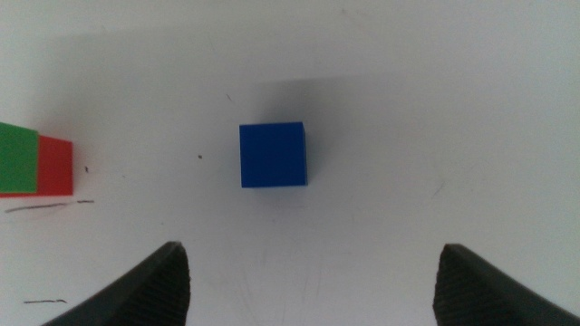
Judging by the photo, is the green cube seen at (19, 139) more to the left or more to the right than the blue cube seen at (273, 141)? left
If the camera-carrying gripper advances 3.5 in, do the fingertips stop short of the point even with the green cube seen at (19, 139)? yes
